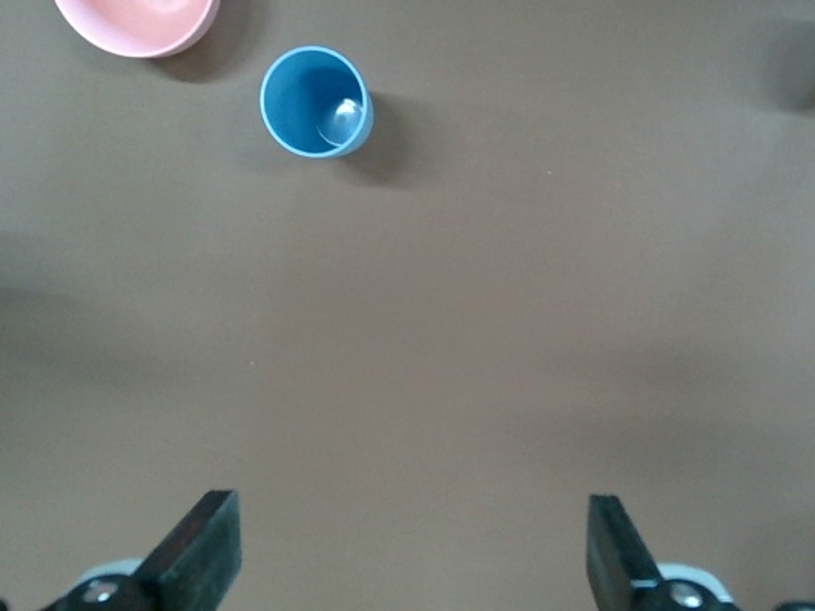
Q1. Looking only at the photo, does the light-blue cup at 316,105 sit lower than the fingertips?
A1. No.

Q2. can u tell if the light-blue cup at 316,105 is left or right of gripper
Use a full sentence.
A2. To grasp the light-blue cup at 316,105, the jaws have to slide left.

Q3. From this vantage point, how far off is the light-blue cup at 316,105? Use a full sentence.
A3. The depth of the light-blue cup at 316,105 is 52.5 centimetres.

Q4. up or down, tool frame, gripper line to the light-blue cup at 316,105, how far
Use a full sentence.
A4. For the arm to point straight at the light-blue cup at 316,105, its up/down shift in the gripper's own frame is 18.3 centimetres up.

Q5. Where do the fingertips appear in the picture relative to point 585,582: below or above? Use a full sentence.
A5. The fingertips appear above point 585,582 in the picture.

